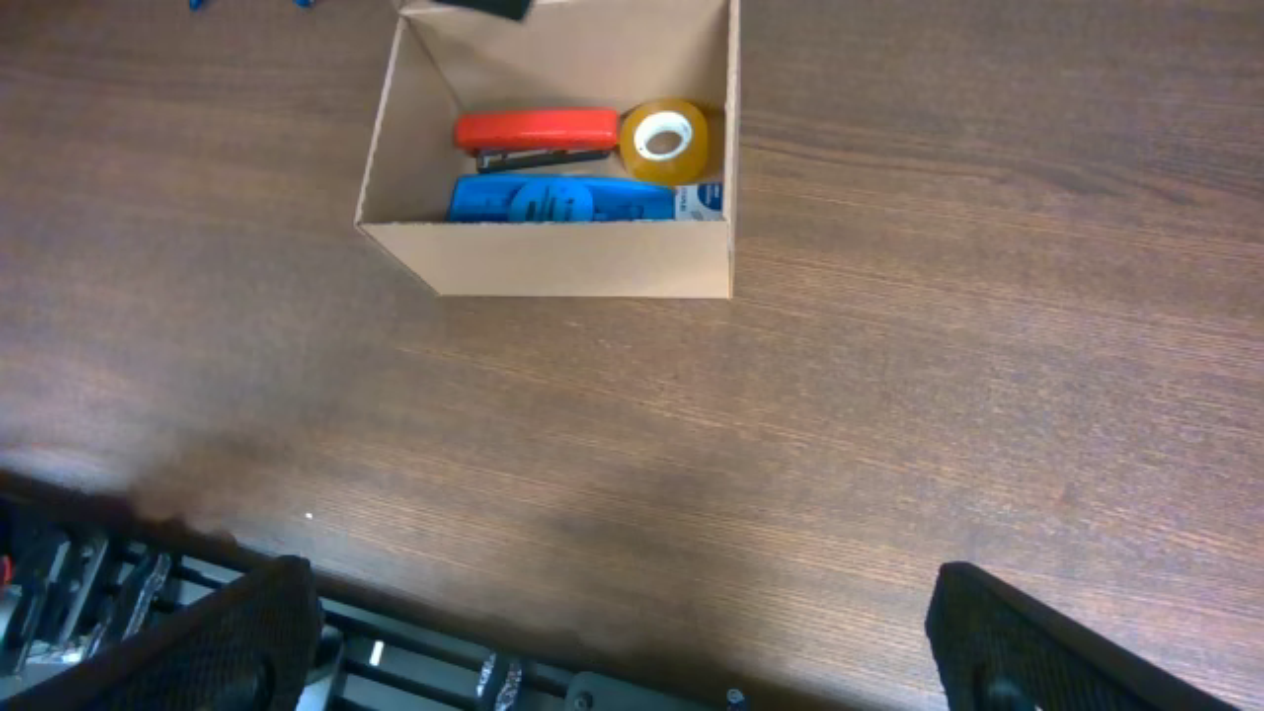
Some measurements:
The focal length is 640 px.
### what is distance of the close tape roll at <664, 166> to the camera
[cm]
40.4 cm

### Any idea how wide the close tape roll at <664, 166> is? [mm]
55 mm

